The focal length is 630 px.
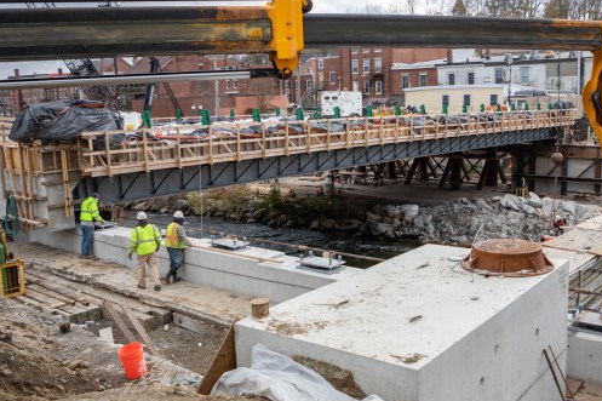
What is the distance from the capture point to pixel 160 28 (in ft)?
18.5

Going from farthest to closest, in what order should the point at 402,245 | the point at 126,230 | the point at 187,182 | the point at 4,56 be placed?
the point at 402,245 → the point at 187,182 → the point at 126,230 → the point at 4,56

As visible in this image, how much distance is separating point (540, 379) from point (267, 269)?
5.88m

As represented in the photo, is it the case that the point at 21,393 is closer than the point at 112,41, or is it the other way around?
the point at 112,41

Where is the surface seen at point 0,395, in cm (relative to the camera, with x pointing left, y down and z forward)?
(329, 215, 719)

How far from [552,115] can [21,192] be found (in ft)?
114

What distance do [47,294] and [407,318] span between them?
8943 millimetres

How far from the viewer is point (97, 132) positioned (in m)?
17.3

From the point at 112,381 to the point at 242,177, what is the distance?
47.5 ft

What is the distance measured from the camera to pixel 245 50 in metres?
5.98

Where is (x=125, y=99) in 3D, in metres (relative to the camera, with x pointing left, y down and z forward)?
(17.02, -9.79, 63.02)

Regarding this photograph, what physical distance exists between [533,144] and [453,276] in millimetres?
36998

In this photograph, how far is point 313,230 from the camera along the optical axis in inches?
1418

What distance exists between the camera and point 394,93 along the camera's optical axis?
70.0 m

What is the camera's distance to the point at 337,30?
633 centimetres

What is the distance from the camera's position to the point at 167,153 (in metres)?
19.8

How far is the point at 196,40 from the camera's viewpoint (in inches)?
227

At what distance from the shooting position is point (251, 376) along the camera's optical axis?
263 inches

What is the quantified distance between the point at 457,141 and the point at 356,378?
92.5 ft

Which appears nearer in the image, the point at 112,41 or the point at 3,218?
the point at 112,41

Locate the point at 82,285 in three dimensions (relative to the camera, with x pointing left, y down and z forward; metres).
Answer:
(4.82, 1.89, 14.39)

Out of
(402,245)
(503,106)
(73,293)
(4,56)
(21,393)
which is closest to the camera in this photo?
(4,56)

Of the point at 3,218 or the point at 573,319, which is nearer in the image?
the point at 573,319
